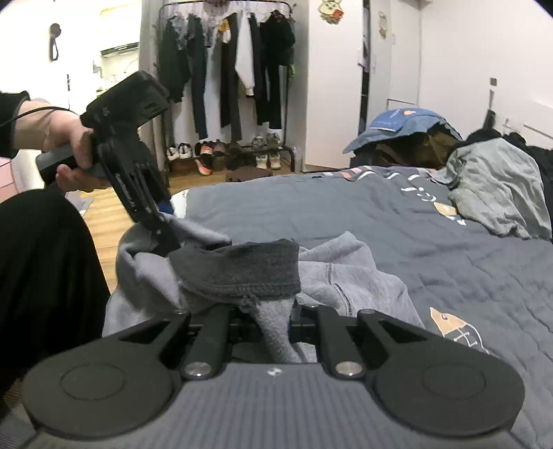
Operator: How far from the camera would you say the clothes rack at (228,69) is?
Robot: roughly 146.2 cm
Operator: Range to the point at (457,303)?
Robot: roughly 25.7 cm
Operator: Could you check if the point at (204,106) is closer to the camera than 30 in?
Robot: no
